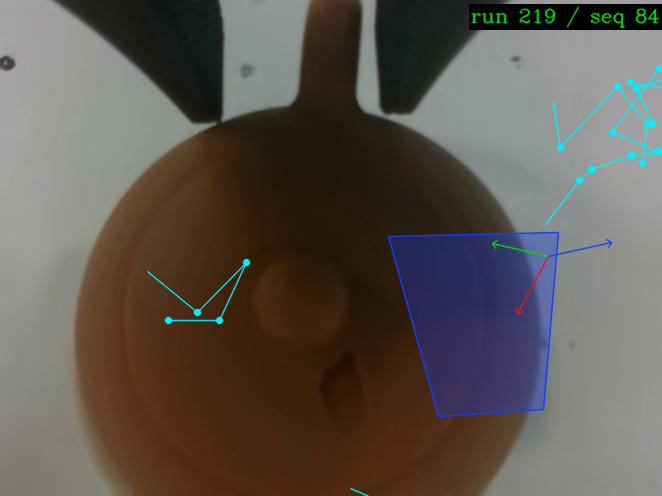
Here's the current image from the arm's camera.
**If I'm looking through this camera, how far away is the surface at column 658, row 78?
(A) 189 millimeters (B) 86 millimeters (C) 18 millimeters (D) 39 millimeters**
(A) 189 millimeters

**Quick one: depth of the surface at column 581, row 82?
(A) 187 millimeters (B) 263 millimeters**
(A) 187 millimeters

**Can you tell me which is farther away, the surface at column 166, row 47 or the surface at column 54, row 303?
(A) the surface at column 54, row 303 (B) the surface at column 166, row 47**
(A) the surface at column 54, row 303

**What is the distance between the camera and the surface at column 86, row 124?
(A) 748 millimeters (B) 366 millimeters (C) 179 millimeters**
(C) 179 millimeters

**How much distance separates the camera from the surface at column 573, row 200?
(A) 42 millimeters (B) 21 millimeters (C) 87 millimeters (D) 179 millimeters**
(D) 179 millimeters

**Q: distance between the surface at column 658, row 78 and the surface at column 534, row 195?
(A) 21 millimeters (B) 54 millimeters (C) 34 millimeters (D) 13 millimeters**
(B) 54 millimeters

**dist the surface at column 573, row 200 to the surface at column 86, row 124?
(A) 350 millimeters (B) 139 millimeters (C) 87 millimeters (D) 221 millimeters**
(B) 139 millimeters

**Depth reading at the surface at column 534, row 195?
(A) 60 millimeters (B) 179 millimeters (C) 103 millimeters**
(B) 179 millimeters

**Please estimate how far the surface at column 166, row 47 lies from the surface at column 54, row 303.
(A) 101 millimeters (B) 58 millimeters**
(A) 101 millimeters

